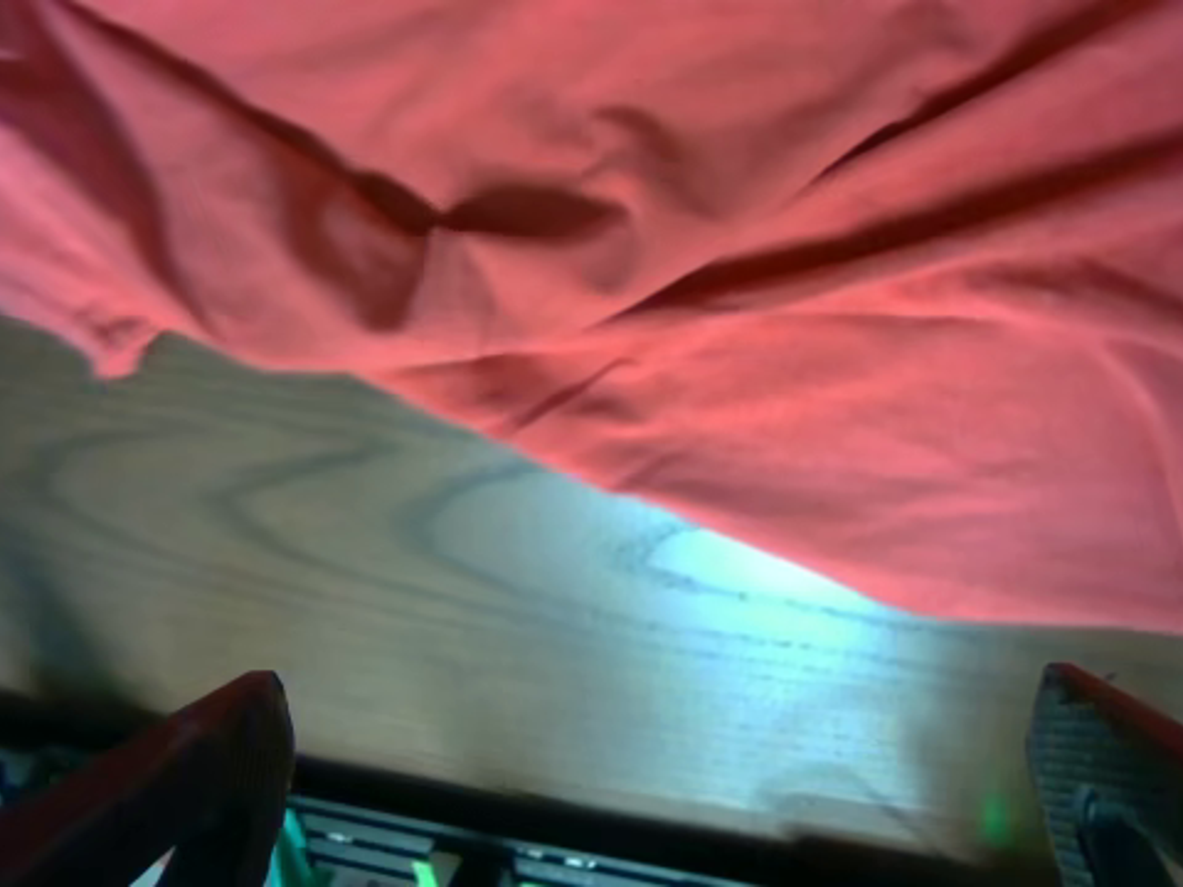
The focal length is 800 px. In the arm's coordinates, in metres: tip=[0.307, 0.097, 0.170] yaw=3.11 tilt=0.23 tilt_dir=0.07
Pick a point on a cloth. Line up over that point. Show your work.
Cloth: at (942, 282)
Where the gripper would land: (786, 308)
Error right in the image: about 0.046 m
Error up in the image: about 0.011 m
Image right, in the arm's axes = (cos(yaw), sin(yaw)) = (cos(3.11), sin(3.11)) = (-1.000, 0.032)
Image up, in the arm's axes = (-sin(yaw), cos(yaw)) = (-0.032, -1.000)
Move = error right * image right + error up * image up = 0.046 * (-1.000, 0.032) + 0.011 * (-0.032, -1.000) = (-0.046, -0.010) m
Goal = tip + move = (0.307, 0.097) + (-0.046, -0.010) = (0.261, 0.087) m
Distance to move = sqrt((-0.046)^2 + (-0.010)^2) = 0.047 m
Lined up already (within 0.02 m)? 0.047 >= 0.02, so no
